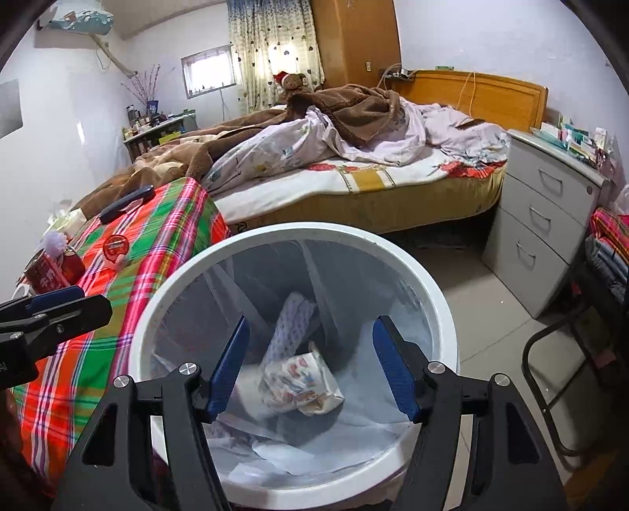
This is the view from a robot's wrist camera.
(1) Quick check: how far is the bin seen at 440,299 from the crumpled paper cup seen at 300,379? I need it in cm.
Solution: ~15.7 centimeters
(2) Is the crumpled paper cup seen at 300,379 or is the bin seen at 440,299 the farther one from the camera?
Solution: The crumpled paper cup
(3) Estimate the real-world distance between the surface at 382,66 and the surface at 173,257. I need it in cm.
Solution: ~224.2 centimeters
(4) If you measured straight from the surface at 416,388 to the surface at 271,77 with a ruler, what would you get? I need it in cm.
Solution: ~285.3 centimeters
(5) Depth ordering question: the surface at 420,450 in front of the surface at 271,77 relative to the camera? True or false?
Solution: True
